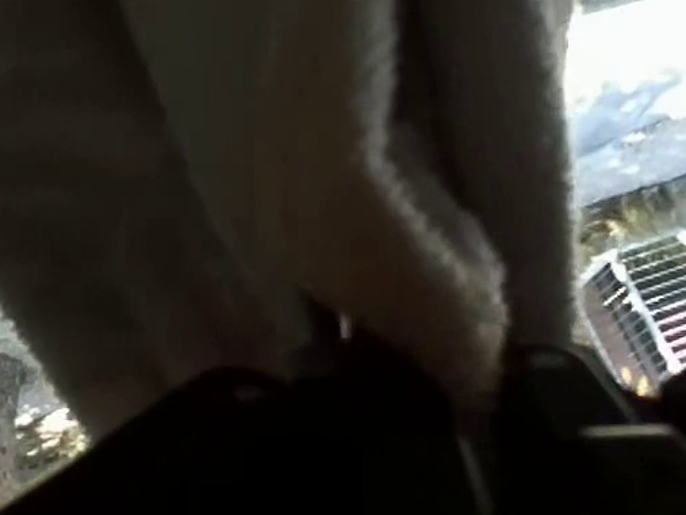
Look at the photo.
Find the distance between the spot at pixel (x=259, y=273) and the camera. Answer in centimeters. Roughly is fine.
about 13 centimetres
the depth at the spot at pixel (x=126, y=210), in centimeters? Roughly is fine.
about 14 centimetres
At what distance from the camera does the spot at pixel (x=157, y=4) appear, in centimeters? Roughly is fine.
about 13 centimetres
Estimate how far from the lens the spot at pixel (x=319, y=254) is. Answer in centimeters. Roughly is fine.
about 12 centimetres
